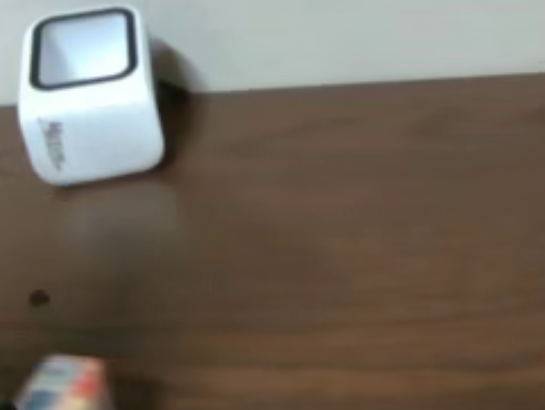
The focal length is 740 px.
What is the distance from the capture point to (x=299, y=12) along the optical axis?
0.569 meters

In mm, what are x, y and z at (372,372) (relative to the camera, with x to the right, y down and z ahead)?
(45, 74, 324)

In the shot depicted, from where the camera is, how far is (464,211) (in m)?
0.416

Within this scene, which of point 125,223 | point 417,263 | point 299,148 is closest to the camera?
point 417,263

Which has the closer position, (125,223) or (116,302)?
(116,302)

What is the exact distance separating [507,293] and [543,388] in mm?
63

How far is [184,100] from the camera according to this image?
0.614 meters

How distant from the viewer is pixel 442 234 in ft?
1.322

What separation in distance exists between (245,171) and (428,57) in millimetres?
182

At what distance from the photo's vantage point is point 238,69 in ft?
1.987

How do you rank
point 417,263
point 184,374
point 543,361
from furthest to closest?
point 417,263 > point 184,374 > point 543,361

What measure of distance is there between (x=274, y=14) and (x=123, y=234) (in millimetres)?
220

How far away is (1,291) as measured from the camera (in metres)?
0.431

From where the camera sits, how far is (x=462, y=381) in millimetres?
310

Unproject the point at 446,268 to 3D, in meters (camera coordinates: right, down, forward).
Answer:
(0.092, 0.033, 0.377)

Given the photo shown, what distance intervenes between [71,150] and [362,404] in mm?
278

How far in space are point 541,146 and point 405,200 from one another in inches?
4.19

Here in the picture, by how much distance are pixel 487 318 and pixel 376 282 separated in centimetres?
6.3

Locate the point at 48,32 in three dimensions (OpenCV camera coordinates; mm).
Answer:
(-153, -121, 541)

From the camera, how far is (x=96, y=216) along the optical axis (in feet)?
1.579

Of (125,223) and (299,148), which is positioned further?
(299,148)

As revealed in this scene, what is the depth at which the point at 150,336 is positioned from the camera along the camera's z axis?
375 mm

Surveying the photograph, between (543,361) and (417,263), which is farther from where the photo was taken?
(417,263)
